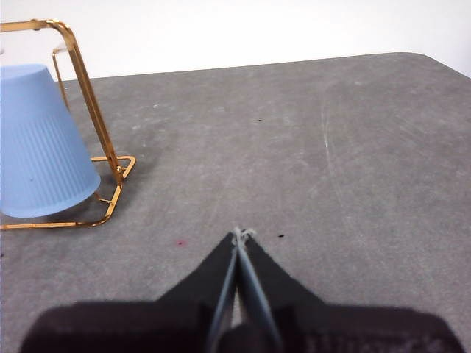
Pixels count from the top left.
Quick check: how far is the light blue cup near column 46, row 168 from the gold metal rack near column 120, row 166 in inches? 4.6
